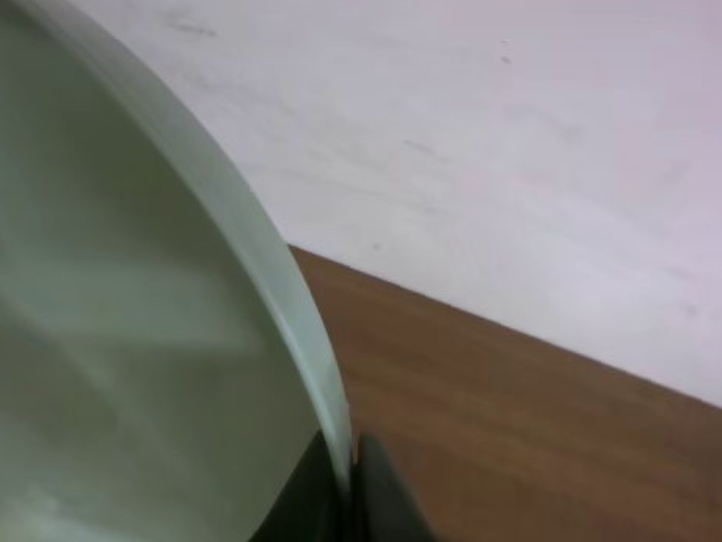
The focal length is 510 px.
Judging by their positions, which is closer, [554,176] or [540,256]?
[554,176]

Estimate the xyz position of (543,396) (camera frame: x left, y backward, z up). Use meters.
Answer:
(-0.163, -0.460, -0.112)

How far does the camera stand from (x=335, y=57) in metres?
0.351

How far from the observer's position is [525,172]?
0.382 metres

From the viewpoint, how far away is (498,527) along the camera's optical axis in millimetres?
369

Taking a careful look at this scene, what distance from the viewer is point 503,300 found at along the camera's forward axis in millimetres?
479

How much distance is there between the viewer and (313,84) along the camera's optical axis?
368mm

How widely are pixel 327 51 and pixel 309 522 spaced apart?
1.115ft

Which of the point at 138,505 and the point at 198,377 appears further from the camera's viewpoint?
the point at 138,505

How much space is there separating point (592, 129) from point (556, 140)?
2.3 cm

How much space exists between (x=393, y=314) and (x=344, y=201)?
0.114 meters

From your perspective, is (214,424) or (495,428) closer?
(214,424)

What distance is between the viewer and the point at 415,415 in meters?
0.410

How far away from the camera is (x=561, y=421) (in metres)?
0.447

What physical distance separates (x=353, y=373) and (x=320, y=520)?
359 mm

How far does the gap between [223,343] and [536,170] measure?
13.19 inches

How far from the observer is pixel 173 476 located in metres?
0.115

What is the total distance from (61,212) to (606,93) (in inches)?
13.22

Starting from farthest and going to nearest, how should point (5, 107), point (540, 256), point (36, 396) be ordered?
1. point (540, 256)
2. point (36, 396)
3. point (5, 107)

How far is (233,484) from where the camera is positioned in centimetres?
11.1

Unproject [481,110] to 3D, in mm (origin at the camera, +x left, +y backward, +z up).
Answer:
(-83, -356, 111)

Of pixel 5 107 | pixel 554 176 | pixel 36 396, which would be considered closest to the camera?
pixel 5 107

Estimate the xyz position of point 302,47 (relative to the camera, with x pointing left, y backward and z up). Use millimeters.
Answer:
(41, -350, 154)
